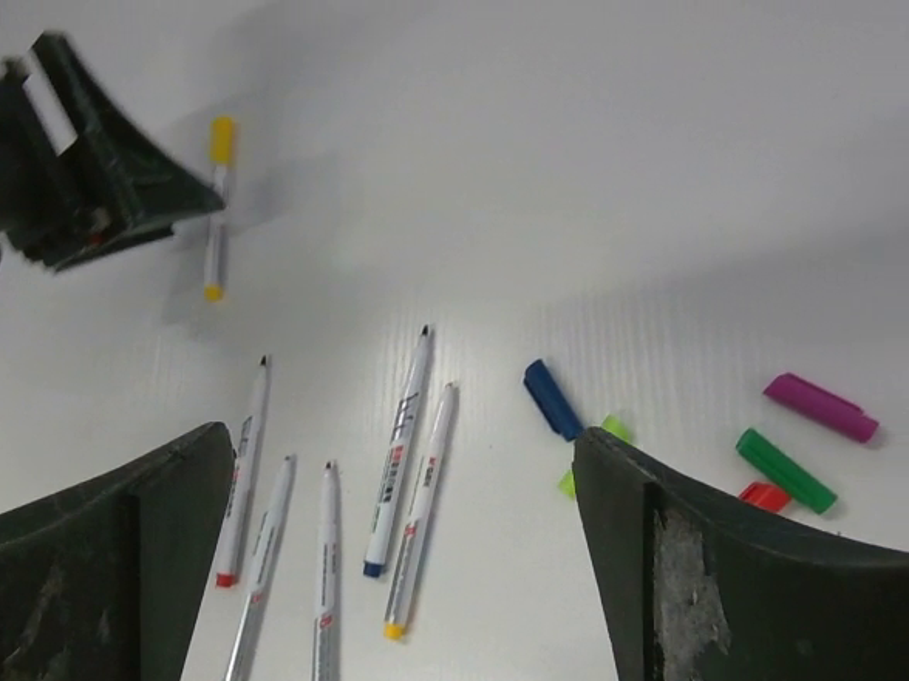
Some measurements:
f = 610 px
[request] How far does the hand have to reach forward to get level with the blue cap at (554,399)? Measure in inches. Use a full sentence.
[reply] In the pointing direction, the distance still to close between the jaws and the blue cap at (554,399) is 3.6 inches.
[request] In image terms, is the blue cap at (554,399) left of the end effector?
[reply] nope
